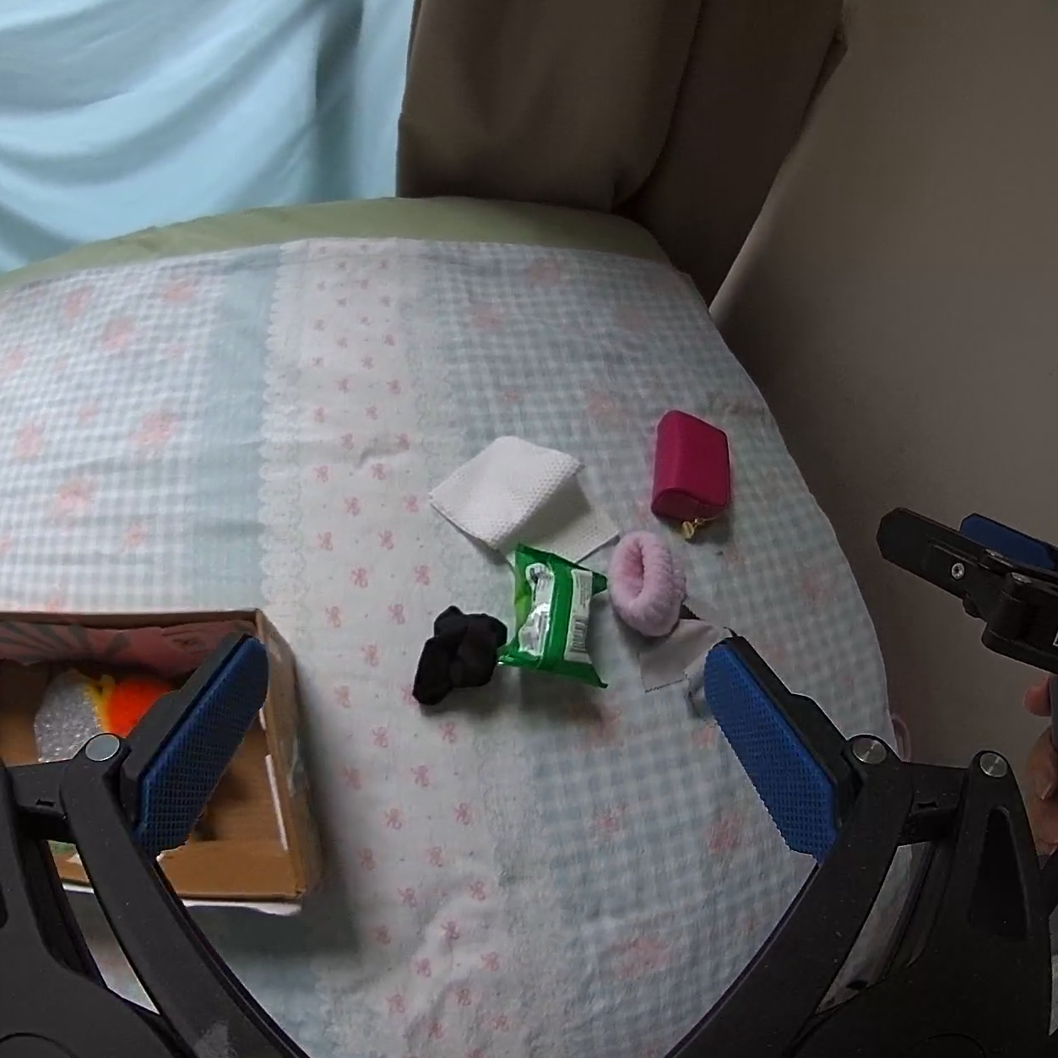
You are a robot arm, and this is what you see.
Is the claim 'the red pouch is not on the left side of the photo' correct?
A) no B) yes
B

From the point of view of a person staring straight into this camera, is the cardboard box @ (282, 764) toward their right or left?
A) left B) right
B

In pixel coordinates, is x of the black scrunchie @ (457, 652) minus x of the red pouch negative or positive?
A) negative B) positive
A

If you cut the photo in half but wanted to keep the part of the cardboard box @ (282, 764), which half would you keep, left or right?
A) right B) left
B

